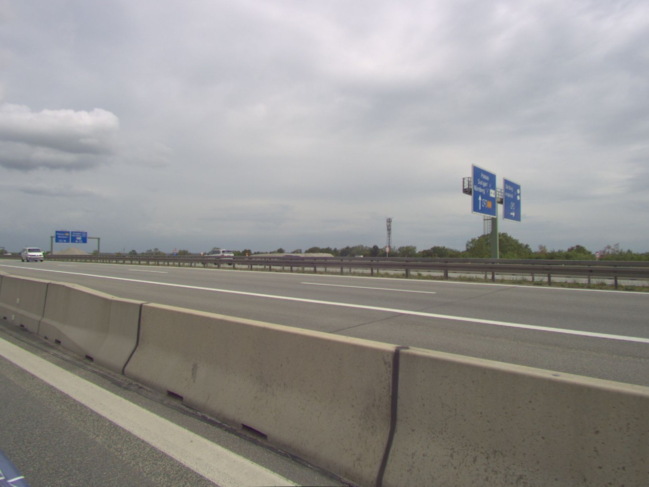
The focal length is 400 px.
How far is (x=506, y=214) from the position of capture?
1690 inches

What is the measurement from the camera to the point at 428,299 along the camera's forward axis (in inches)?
449

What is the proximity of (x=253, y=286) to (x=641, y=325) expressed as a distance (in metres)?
11.9

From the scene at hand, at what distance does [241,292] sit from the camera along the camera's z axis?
13.6 metres

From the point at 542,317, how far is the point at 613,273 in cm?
769

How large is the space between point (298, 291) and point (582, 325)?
329 inches

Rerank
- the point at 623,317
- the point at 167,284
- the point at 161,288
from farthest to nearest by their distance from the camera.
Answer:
the point at 167,284 → the point at 161,288 → the point at 623,317

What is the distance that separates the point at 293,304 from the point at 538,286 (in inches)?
362

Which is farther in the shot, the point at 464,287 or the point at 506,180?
the point at 506,180

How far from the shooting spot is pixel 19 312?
25.2 feet

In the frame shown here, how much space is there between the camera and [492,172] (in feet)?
131

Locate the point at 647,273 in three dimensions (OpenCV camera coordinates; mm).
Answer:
(10259, 932, 13419)

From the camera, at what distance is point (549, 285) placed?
51.1 feet

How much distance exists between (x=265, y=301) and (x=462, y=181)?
29793 mm

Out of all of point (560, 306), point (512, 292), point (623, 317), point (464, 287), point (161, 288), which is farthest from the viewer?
point (161, 288)

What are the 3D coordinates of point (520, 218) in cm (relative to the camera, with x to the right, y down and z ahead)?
(2188, -275, 4647)

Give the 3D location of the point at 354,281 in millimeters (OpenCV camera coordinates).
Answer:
(1295, 1603, 17734)

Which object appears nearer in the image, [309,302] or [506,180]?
[309,302]

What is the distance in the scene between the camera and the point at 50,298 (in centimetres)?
676

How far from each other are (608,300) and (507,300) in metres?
2.47

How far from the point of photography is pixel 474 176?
36616 millimetres

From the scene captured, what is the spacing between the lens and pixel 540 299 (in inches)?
440

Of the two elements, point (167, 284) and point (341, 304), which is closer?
point (341, 304)
